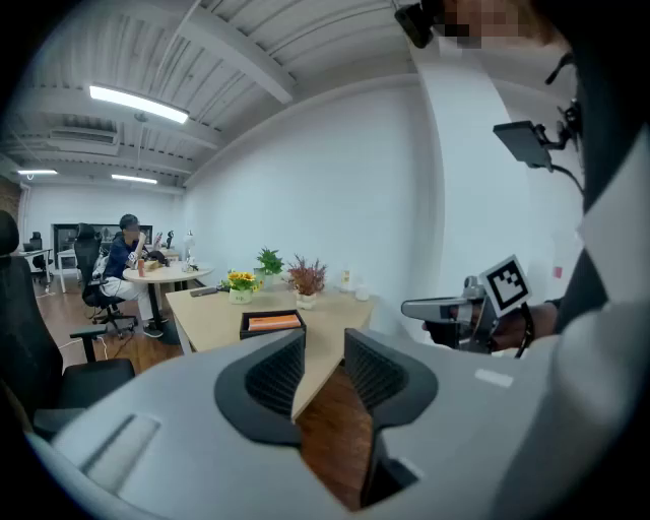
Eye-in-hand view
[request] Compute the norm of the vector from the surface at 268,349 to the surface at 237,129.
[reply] Roughly 311.4 cm
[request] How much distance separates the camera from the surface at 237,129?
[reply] Roughly 184.1 cm
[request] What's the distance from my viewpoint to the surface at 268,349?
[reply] Roughly 7.8 cm
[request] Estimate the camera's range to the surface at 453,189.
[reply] Roughly 72.8 cm
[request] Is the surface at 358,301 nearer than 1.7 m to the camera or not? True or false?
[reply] True
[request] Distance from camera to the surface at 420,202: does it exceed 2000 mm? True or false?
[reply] False
